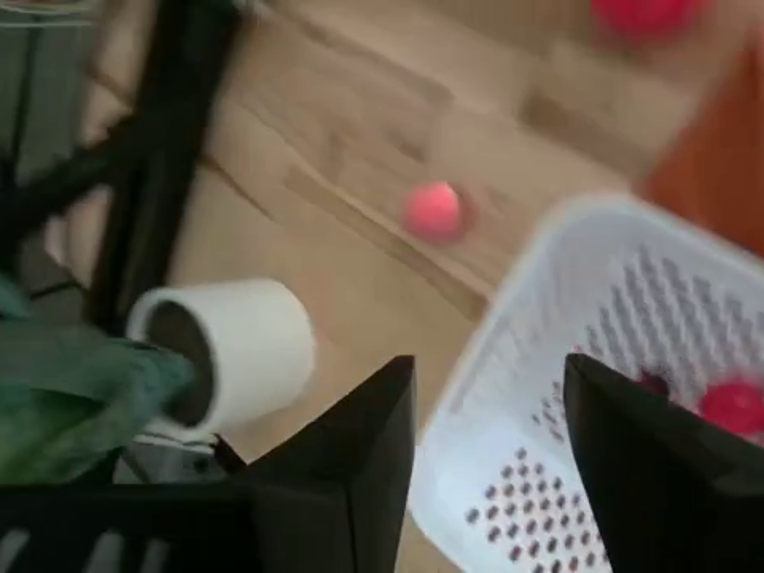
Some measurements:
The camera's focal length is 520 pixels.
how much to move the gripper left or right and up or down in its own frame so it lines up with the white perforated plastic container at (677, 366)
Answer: 0.091 meters right, 0.058 meters down
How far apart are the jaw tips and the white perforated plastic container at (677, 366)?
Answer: 0.151 meters
